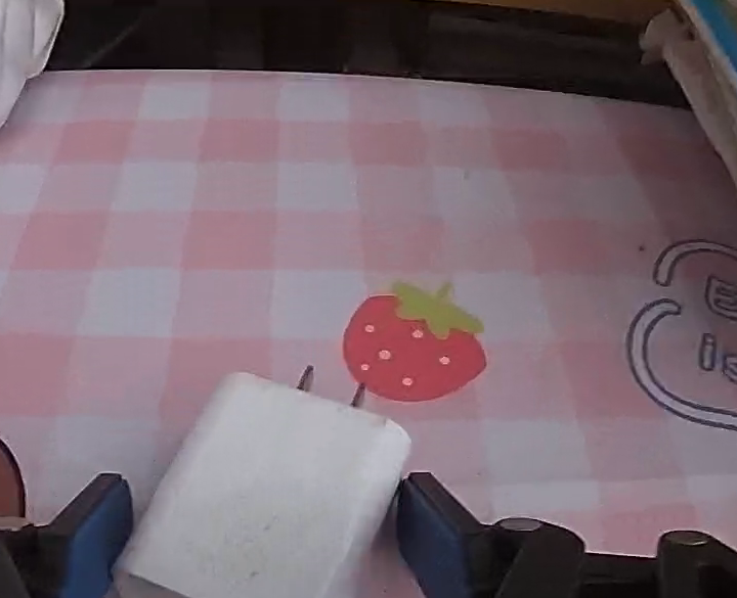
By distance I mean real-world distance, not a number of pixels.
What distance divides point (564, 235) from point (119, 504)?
160mm

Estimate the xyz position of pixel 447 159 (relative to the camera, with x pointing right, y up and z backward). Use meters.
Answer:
(0.028, 0.048, -0.260)

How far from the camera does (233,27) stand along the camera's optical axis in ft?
0.989

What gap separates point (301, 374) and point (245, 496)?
0.056 meters

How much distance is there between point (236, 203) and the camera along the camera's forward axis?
23.4cm

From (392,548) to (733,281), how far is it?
5.80 inches

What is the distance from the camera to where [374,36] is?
30.7 centimetres

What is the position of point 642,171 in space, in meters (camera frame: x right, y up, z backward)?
(0.102, 0.047, -0.268)

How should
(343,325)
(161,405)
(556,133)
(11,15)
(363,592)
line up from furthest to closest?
(556,133) → (11,15) → (343,325) → (161,405) → (363,592)

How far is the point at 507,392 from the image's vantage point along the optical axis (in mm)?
192

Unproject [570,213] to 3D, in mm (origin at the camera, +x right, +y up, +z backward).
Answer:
(67, 28, -246)

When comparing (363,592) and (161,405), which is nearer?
(363,592)

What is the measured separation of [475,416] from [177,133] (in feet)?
0.482

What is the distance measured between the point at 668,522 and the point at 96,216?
185 millimetres

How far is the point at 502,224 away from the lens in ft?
0.781

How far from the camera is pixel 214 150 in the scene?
0.830 ft

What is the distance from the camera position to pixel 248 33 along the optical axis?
0.303 meters

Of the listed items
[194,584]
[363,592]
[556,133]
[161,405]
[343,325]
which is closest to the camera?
[194,584]

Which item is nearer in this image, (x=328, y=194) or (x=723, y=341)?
(x=723, y=341)

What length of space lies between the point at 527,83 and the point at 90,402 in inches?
8.93

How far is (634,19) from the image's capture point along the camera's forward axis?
0.991 feet

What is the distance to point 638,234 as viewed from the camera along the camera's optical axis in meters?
0.242

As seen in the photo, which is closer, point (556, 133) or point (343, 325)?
point (343, 325)
